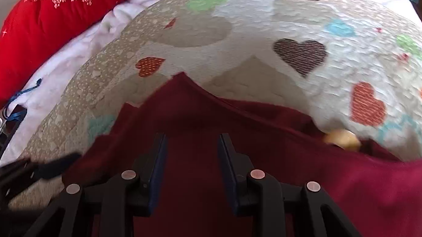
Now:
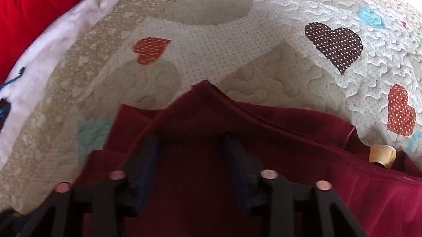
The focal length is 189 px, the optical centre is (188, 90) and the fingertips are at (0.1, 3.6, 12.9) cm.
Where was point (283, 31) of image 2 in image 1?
[254, 48]
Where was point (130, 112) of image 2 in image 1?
[131, 108]
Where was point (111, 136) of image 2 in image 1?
[116, 125]
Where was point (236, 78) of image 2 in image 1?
[211, 85]
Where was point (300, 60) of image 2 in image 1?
[266, 69]
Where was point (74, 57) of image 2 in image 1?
[88, 71]
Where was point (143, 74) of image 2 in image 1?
[143, 84]
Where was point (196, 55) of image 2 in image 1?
[183, 70]
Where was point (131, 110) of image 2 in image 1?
[132, 107]
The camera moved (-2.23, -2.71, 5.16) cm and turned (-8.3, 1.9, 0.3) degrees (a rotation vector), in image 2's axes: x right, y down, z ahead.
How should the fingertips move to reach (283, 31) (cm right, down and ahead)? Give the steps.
In image 1: (254, 48)
Lens distortion: too large to triangulate
Depth by eye ≈ 17.6 cm
Right of the camera ≈ 10.1 cm
Down from the camera ≈ -6.3 cm
Offset = (right, down, depth) − fingertips = (10.1, -6.3, 17.6) − (0.1, 3.6, 12.9) = (10.0, -9.9, 4.7) cm
Between the fingers? no
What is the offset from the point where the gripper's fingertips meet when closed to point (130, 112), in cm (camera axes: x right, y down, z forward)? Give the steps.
In image 1: (131, 108)
Lens distortion: small
With the camera's turn undone = (131, 108) rotated by (8.3, -1.9, -0.3) degrees = (124, 81)
Disparity in y = 81 − 112 = -31 px
Pixels from centre = 81 − 90 = -9 px
Depth = (focal length × move down − pixels from centre × move ahead) / disparity = (189 × (-2.71) − (-9) × 5.16) / (-31) = (-512.19 − (-46.44)) / (-31) = -465.75 / (-31) = 15.0 cm
Right of the camera ≈ -4.8 cm
Down from the camera ≈ 1.8 cm
Offset = (right, down, depth) − fingertips = (-4.8, 1.8, 15.0) − (0.1, 3.6, 12.9) = (-4.9, -1.8, 2.1) cm
Between the fingers? no
